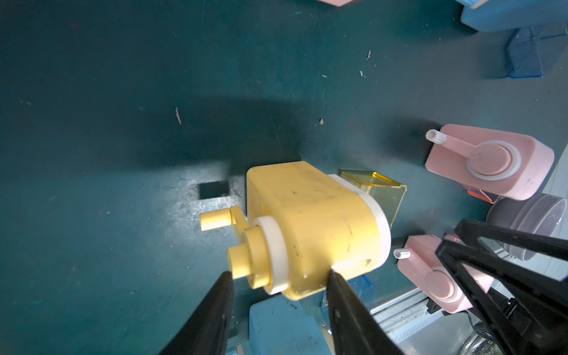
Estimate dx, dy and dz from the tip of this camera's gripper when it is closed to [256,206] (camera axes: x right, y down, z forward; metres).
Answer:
(-0.015, -0.032, 0.026)

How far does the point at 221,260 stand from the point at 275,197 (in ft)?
0.314

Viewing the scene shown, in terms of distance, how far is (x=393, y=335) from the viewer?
0.368m

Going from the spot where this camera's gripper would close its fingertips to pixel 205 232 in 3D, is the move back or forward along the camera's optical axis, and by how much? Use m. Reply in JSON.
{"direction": "forward", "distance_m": 0.057}

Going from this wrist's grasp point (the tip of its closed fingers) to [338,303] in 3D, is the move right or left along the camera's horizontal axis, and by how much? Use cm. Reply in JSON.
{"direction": "right", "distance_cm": 2.3}

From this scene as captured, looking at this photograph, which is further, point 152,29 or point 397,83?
point 397,83

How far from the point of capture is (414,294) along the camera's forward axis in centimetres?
35.3

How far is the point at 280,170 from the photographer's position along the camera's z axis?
13.8 cm

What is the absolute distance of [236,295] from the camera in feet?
0.613

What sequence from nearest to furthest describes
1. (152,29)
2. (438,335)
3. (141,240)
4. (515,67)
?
(152,29) → (141,240) → (515,67) → (438,335)

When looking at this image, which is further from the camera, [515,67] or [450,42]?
[515,67]

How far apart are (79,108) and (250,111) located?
9.0cm

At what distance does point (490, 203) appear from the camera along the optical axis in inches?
14.01

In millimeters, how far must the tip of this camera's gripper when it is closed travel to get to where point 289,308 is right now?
120

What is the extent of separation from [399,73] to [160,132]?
19.6 centimetres

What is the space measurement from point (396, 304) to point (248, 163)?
1.180 ft

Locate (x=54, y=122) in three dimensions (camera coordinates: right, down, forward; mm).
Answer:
(-113, -24, 99)

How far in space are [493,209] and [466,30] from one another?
32.8 cm

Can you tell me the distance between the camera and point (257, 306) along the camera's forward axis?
0.191m

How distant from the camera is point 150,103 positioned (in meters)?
0.113

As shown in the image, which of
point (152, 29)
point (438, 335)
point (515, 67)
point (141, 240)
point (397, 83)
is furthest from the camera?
point (438, 335)

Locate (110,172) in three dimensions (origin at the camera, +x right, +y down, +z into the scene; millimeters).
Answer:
(-99, -1, 115)

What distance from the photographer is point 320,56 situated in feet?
0.471

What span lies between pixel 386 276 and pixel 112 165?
0.340 meters

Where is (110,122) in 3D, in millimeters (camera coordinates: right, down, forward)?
(-93, -26, 108)

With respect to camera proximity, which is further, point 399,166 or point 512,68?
point 512,68

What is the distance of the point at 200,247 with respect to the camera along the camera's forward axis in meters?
0.155
